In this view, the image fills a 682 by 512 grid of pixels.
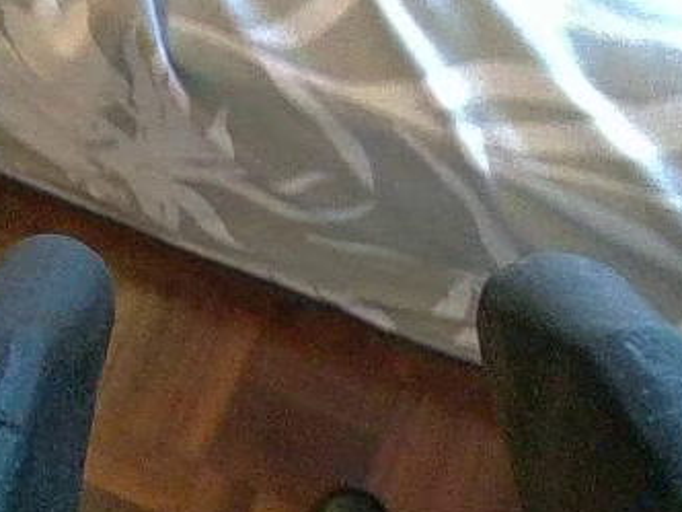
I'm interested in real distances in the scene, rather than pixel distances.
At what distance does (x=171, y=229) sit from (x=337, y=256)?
0.352ft

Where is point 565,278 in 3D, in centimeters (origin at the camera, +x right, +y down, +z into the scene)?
(2.5, 0.3, 9.6)

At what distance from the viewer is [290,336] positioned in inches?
26.80

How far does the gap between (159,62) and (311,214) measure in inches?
4.63

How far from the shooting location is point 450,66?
30.1 centimetres

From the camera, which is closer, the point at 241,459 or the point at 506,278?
the point at 506,278

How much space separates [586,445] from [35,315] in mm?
53

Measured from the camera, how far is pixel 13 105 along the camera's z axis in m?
0.39

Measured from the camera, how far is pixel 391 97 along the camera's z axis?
30.9cm

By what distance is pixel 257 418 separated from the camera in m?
0.67

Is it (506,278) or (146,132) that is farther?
(146,132)

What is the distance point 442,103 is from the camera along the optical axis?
307mm

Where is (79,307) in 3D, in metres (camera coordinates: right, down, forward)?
(-0.028, 0.005, 0.085)

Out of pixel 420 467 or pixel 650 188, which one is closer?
pixel 650 188

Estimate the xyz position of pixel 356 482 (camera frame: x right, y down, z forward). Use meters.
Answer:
(0.009, 0.179, 0.666)

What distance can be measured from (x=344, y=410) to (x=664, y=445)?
0.62m

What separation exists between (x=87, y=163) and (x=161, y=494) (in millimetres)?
328

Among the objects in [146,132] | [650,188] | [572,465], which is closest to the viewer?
[572,465]

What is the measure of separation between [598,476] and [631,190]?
0.836 ft

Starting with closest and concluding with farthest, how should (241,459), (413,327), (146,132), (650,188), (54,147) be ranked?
(650,188), (146,132), (54,147), (413,327), (241,459)

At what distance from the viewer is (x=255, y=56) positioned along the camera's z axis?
310 millimetres

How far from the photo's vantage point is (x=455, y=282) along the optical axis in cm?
42.9

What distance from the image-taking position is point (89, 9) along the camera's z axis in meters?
0.31
